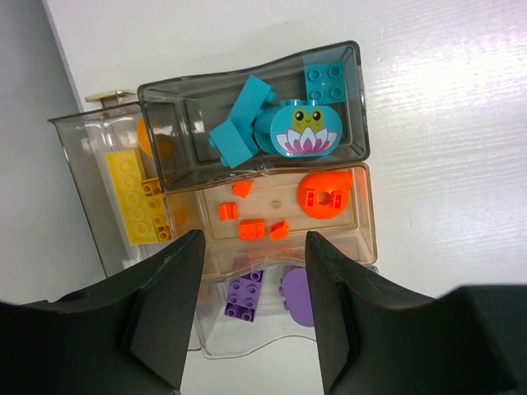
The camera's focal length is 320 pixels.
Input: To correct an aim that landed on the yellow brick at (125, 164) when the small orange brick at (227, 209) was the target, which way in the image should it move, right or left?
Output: Right.
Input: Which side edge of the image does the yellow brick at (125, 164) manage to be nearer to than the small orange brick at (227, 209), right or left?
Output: Left.
